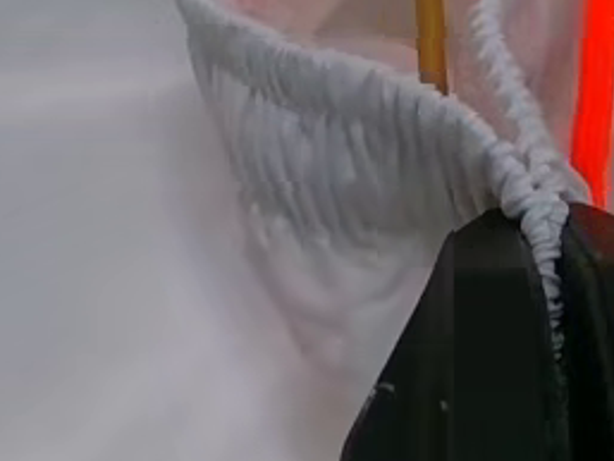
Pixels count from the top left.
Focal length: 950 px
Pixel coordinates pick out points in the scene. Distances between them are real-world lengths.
Query: Calculate the distance from the spot at pixel 278,450 to the spot at pixel 562,213. Reply in plain English.
Result: 0.135 metres or so.
Query: ok so the spot at pixel 278,450 and the spot at pixel 562,213, which one is further away from the camera in this shot
Reply in plain English.
Result: That would be the spot at pixel 278,450.
Query: Hey, which is nearer the camera, the spot at pixel 182,416 or the spot at pixel 476,1? Reply in plain English.
Result: The closer one is the spot at pixel 476,1.
Query: is the spot at pixel 96,118 nearer to camera compared to the spot at pixel 347,84
Result: no
Query: Does the spot at pixel 378,278 fall at a range of less than 0.067 metres from the camera?
Result: no
